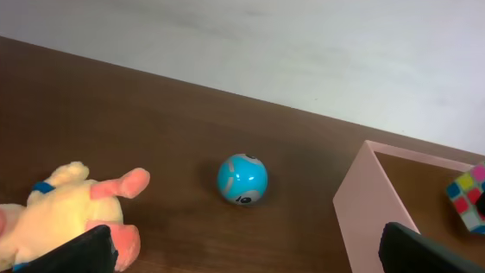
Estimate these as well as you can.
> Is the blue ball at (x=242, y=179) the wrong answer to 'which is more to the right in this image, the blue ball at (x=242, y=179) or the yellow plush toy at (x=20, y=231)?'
no
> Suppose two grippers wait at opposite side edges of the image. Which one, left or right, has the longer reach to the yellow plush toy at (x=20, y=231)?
right
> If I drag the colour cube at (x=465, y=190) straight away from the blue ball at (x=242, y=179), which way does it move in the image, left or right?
right
